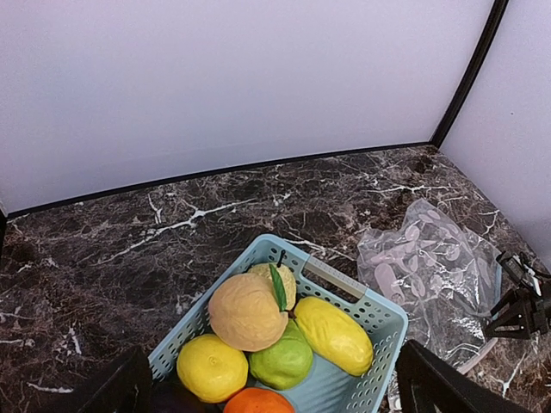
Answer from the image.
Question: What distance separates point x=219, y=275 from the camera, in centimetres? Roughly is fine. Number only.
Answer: 40

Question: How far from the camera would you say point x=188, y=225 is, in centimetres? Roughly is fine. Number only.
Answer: 45

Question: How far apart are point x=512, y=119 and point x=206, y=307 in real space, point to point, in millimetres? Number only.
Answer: 894

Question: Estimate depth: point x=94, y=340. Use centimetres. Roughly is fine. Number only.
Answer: 30

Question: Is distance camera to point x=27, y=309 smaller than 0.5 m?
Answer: yes

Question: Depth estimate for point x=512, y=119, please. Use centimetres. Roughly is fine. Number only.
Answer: 61

